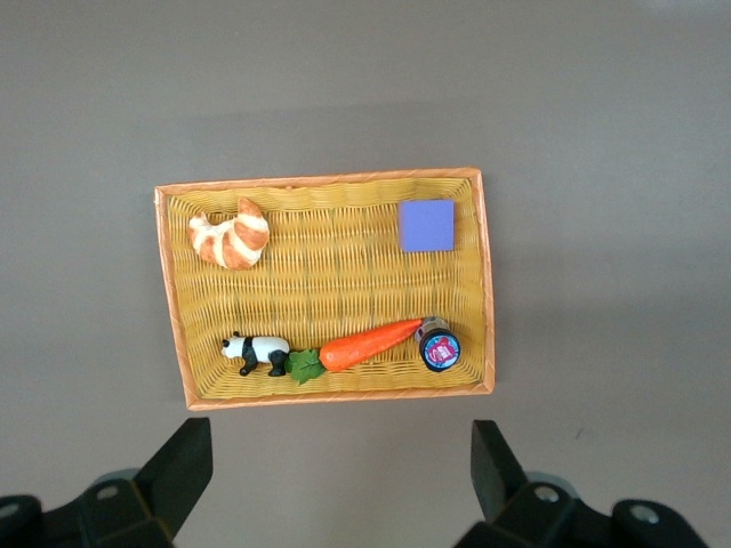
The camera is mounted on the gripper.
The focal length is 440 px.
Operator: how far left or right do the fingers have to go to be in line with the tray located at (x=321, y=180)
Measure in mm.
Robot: left 48
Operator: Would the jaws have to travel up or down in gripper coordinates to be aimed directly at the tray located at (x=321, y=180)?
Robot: up
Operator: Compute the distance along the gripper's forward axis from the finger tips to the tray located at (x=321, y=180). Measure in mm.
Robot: 383
